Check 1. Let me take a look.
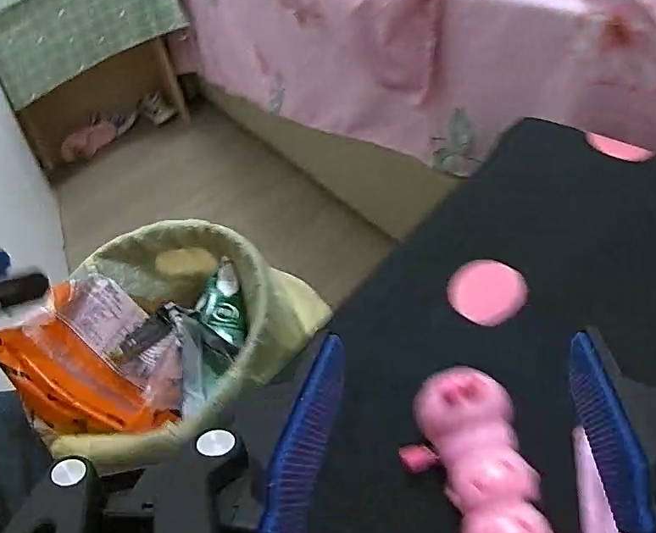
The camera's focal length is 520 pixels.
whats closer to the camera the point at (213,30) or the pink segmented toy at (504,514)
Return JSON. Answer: {"answer": "pink segmented toy at (504,514)"}
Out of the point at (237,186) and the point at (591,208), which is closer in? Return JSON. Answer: {"answer": "point at (591,208)"}
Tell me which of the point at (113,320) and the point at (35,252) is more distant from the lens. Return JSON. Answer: {"answer": "point at (35,252)"}
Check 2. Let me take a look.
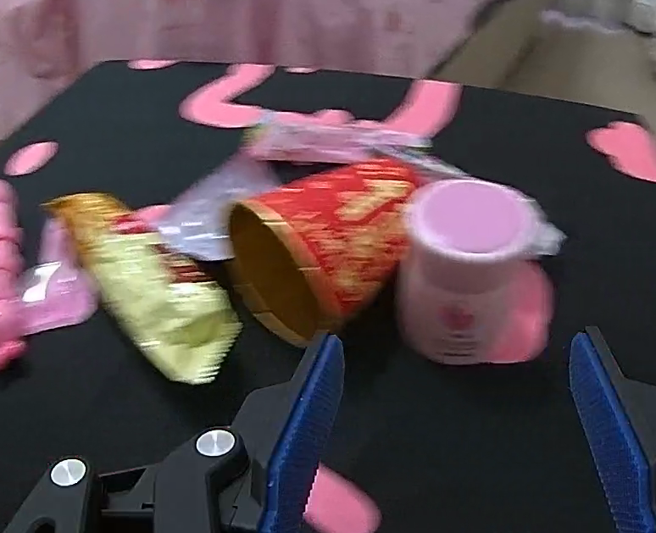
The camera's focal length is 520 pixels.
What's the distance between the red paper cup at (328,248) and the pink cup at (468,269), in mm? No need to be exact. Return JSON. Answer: {"answer_mm": 55}
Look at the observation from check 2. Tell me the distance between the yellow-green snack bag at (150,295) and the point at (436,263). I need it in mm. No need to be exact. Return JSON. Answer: {"answer_mm": 126}
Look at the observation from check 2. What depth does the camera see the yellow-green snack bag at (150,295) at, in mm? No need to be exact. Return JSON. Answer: {"answer_mm": 227}
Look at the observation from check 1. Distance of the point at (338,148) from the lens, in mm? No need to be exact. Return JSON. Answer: {"answer_mm": 1002}
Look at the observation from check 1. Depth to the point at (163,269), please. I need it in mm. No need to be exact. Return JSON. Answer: {"answer_mm": 442}
